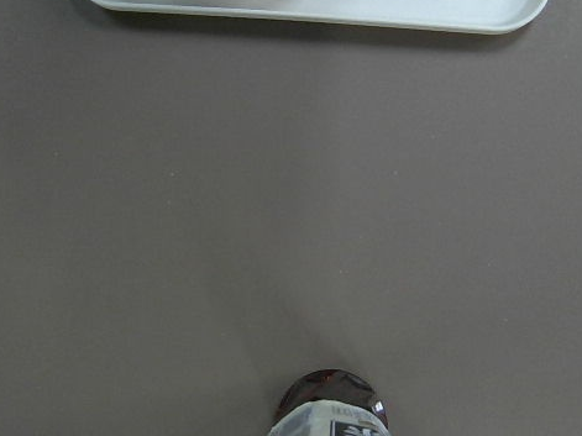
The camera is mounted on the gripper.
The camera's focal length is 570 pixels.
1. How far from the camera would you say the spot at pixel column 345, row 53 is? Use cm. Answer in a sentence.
Looking through the camera, the spot at pixel column 345, row 53 is about 36.7 centimetres away.
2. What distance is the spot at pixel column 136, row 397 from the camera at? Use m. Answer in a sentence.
The spot at pixel column 136, row 397 appears at a camera distance of 0.347 metres.
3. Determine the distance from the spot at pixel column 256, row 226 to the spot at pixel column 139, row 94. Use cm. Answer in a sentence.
A straight line from the spot at pixel column 256, row 226 to the spot at pixel column 139, row 94 would be 11.5 centimetres long.
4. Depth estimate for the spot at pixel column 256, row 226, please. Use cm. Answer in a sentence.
The spot at pixel column 256, row 226 sits 35.6 centimetres from the camera.
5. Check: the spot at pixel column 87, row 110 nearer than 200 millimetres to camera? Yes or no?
no
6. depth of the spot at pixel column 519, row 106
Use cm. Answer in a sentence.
The distance between the lens and the spot at pixel column 519, row 106 is 35.5 centimetres.
